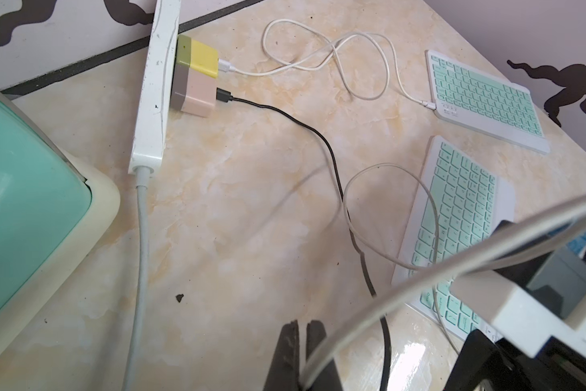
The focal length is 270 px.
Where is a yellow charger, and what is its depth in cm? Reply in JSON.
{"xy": [202, 58], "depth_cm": 30.8}
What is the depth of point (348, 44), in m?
0.447
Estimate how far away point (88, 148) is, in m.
0.259
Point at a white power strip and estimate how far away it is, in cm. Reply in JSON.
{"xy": [155, 82], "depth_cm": 26.5}
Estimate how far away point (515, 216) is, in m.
0.402
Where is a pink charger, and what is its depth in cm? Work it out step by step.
Pixel: (193, 96)
Edge pixels: (187, 112), (198, 71)
Apparent size = sqrt((198 - 187)**2 + (112 - 71)**2) = 42 px
True size ~ 4.5 cm
Depth = focal length * true size / apparent size = 270 * 4.5 / 42 = 28.9 cm
